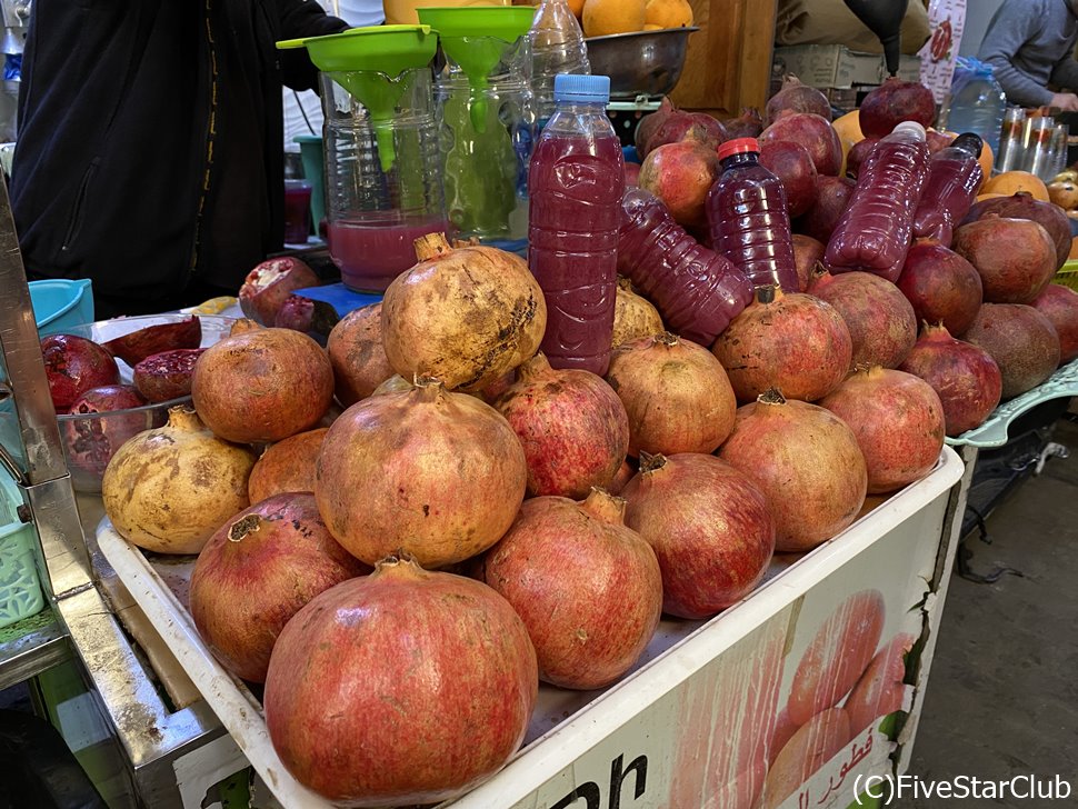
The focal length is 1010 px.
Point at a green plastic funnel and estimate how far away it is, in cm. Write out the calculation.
Location: (372, 69)
Opposite edges: (343, 31), (396, 158)
Apparent size = sqrt((396 - 343)^2 + (158 - 31)^2) = 138 px
True size: about 11.0 cm
Depth = focal length * true size / apparent size = 1010 * 11.0 / 138 = 80.5 cm
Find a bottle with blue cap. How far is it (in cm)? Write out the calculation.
Location: (577, 222)
Opposite edges: (577, 76), (577, 367)
Apparent size = 367 - 76 = 291 px
True size: about 19.8 cm
Depth = focal length * true size / apparent size = 1010 * 19.8 / 291 = 68.7 cm
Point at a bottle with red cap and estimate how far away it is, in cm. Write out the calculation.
Location: (751, 217)
Opposite edges: (728, 140), (784, 291)
Apparent size = sqrt((784 - 728)^2 + (291 - 140)^2) = 161 px
True size: about 13.6 cm
Depth = focal length * true size / apparent size = 1010 * 13.6 / 161 = 85.3 cm
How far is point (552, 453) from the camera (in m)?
0.63
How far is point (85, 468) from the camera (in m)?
0.74
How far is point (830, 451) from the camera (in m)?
0.69
